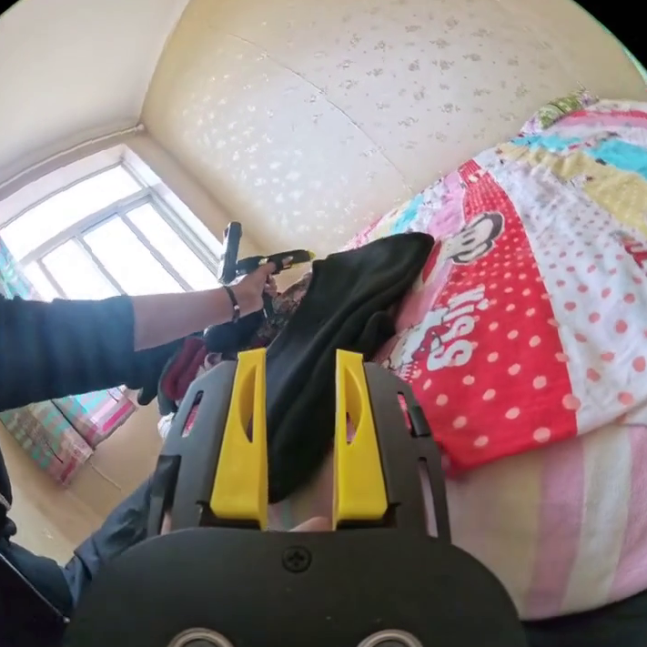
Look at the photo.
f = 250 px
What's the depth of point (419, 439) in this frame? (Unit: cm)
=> 7.5
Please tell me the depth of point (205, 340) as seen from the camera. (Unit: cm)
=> 72.6
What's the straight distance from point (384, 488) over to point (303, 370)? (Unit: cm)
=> 17.7
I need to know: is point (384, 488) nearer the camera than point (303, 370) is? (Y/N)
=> Y
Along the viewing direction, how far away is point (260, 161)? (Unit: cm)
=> 168.8
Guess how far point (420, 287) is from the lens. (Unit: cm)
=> 36.3
